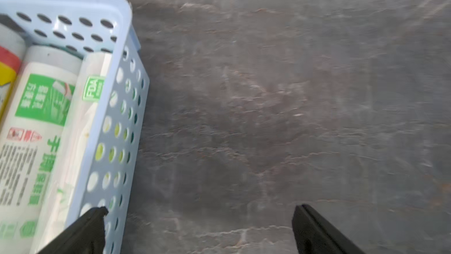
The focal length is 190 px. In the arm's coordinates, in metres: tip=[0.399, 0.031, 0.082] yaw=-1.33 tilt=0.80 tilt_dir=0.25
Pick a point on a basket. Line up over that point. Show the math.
Basket: at (81, 20)
Where the gripper would land: (199, 208)
Error right in the picture ~ -0.083 m
Error up in the picture ~ 0.117 m
Picture right, in the arm's axes = (cos(yaw), sin(yaw)) = (cos(-1.33), sin(-1.33)) = (0.238, -0.971)
Picture up, in the arm's axes = (-sin(yaw), cos(yaw)) = (0.971, 0.238)
Move = error right * picture right + error up * picture up = -0.083 * (0.238, -0.971) + 0.117 * (0.971, 0.238) = (0.094, 0.108) m
Goal = tip + move = (0.399, 0.031) + (0.094, 0.108) = (0.493, 0.139) m
Length of the move = sqrt(0.094**2 + 0.108**2) = 0.143 m
Lined up to begin with (within 0.02 m)? 0.143 >= 0.02, so no
